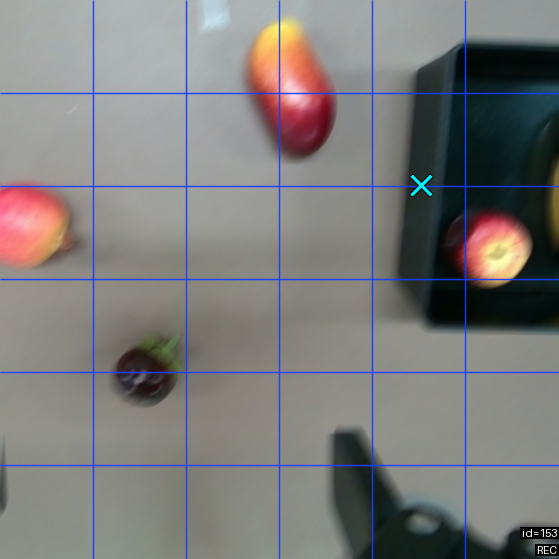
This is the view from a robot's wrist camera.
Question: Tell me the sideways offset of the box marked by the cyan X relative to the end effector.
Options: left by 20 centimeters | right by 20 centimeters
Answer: right by 20 centimeters

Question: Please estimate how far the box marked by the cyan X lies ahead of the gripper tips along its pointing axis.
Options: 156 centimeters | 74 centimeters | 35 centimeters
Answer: 35 centimeters

